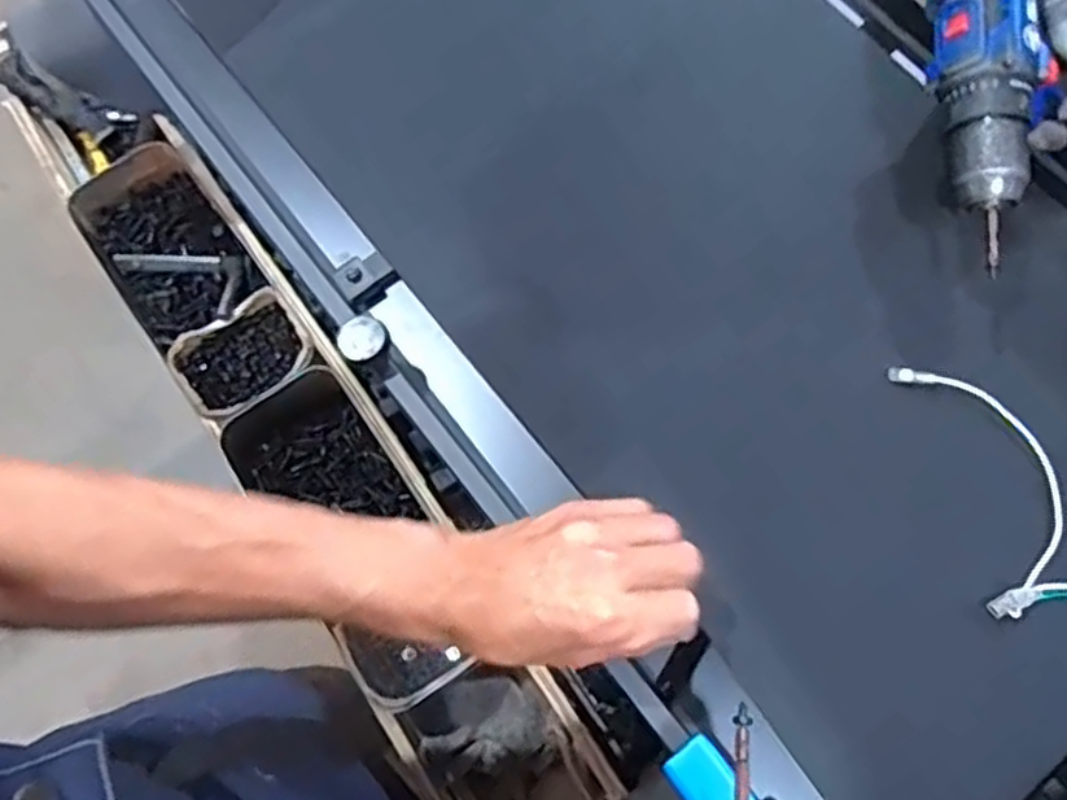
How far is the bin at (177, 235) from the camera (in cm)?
91.0
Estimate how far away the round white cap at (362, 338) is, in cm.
53.7
